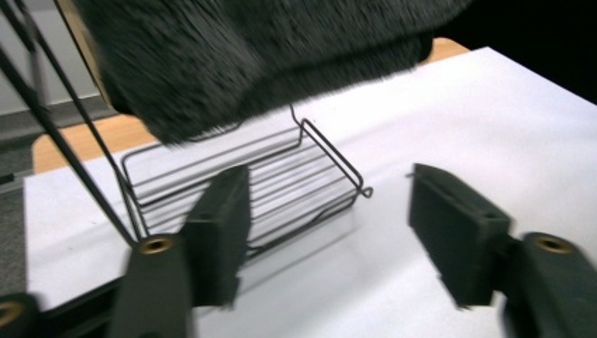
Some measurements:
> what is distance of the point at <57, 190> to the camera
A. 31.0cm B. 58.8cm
A. 31.0cm
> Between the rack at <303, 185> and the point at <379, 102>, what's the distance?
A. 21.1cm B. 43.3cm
A. 21.1cm
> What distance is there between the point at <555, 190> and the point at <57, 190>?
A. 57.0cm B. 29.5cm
A. 57.0cm
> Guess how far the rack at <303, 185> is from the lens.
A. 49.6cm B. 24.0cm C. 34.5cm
C. 34.5cm
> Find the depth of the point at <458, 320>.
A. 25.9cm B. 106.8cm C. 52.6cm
A. 25.9cm
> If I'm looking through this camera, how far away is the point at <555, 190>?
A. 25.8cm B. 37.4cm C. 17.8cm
B. 37.4cm
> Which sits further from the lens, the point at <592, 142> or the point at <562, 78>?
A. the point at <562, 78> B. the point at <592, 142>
A. the point at <562, 78>
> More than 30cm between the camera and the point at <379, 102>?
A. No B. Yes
B. Yes
